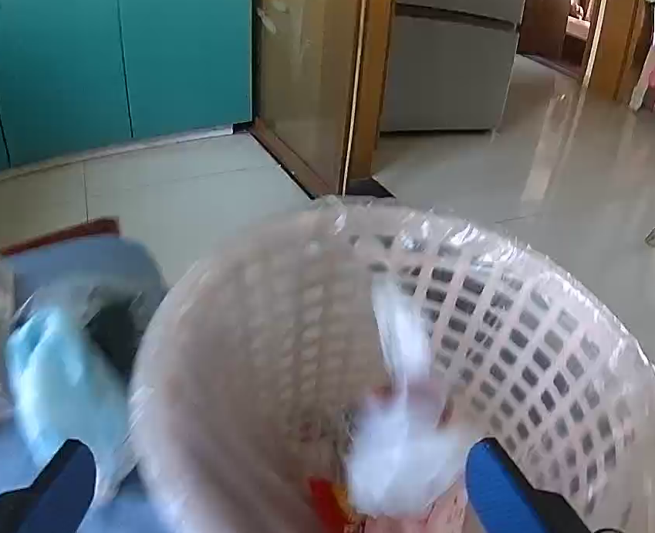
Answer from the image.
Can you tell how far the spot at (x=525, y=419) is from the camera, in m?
Roughly 0.321 m
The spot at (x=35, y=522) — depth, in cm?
Roughly 6.6 cm
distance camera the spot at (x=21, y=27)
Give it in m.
Roughly 1.043 m
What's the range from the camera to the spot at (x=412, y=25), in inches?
Roughly 56.7 in
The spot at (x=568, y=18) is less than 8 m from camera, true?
Yes
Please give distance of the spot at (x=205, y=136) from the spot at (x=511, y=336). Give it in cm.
Roughly 145.1 cm
